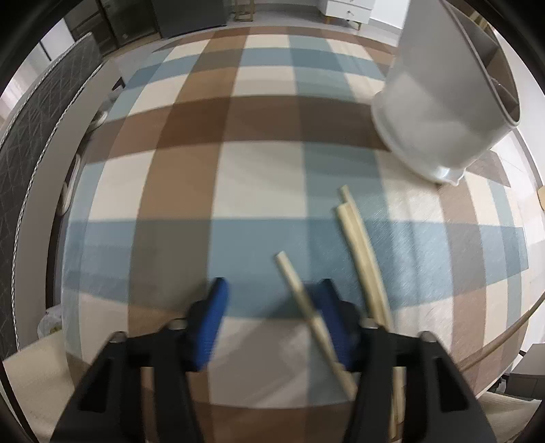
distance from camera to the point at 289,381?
0.102 metres.
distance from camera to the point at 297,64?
0.200 metres.
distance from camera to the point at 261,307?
0.118 metres.
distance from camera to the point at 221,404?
0.095 metres.
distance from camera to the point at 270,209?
0.138 metres.
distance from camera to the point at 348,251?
0.129 metres.
